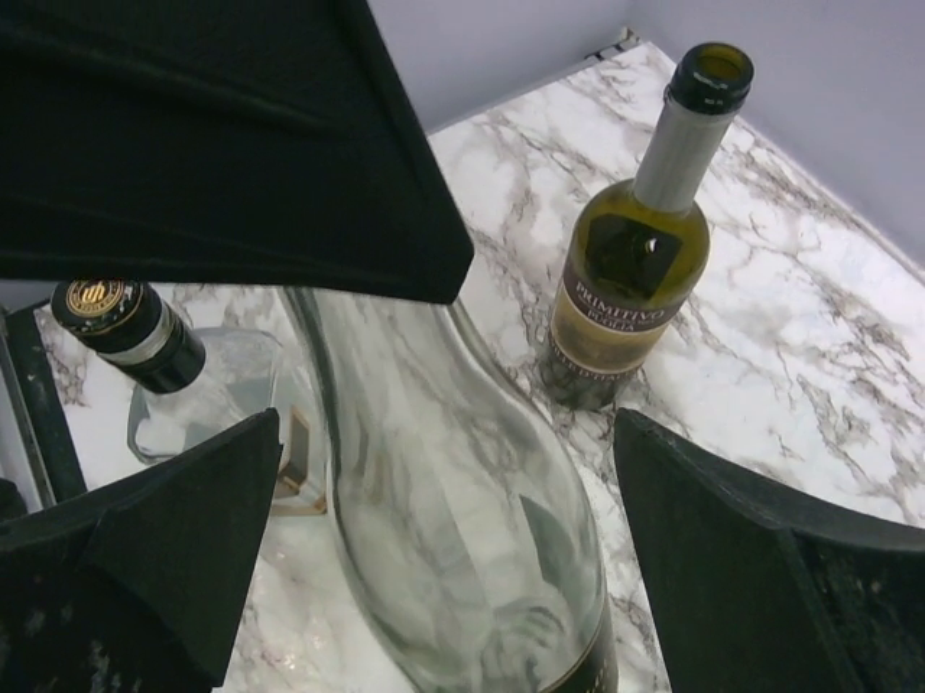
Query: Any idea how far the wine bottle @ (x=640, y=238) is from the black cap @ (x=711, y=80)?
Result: ~86 millimetres
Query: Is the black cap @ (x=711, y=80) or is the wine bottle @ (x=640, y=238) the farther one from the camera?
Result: The wine bottle
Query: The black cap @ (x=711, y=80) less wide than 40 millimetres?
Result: Yes
